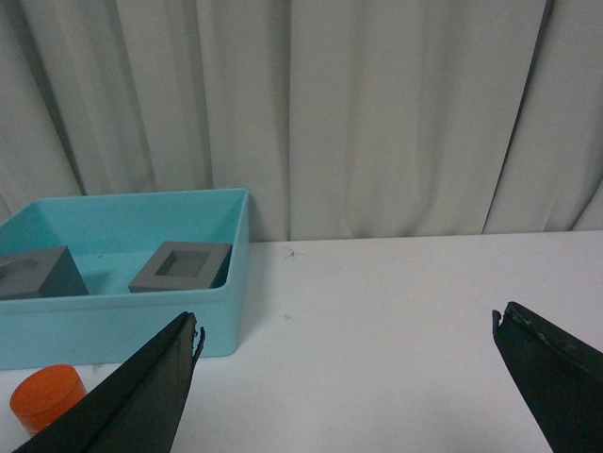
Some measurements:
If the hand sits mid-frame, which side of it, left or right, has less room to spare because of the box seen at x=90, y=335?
left
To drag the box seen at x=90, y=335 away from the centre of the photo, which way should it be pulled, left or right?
left
